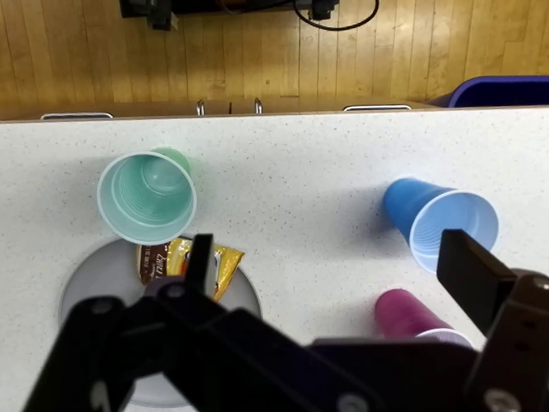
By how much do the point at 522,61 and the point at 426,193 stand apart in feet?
4.023

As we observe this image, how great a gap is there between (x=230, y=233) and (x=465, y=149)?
306 mm

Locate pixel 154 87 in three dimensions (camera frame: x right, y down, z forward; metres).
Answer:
(-0.376, -0.370, 1.282)

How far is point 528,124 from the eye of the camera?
1.712 ft

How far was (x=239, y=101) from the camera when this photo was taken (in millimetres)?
1325

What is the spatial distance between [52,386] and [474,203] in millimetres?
442

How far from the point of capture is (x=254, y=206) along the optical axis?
52.1 cm

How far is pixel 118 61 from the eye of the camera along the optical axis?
1.247 meters

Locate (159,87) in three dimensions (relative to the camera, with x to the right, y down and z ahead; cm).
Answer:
(-36.0, -37.0, 128.4)

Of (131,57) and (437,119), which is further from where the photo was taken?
(131,57)

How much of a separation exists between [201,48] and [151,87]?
0.639ft

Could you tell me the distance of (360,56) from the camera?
132.4cm

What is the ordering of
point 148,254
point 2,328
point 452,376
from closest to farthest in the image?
point 452,376 → point 148,254 → point 2,328

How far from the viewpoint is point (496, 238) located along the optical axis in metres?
0.435

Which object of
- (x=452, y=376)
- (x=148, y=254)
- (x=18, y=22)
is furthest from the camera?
(x=18, y=22)

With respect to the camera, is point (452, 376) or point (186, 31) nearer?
point (452, 376)

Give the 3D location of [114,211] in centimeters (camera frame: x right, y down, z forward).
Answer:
(-15.8, 0.5, 40.3)

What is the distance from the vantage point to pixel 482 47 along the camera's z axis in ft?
4.456

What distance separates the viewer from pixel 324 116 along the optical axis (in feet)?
1.624

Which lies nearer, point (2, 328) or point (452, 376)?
point (452, 376)

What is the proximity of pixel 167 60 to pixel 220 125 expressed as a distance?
89.1 centimetres

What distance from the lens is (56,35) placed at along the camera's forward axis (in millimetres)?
1206
